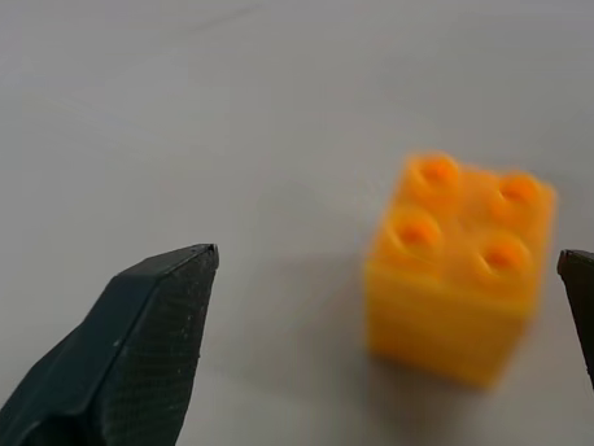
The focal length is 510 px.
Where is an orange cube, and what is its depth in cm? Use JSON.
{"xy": [462, 241], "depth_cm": 10.2}
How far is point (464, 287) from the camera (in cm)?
9.6
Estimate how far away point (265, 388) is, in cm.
11.1
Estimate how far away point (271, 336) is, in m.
0.12
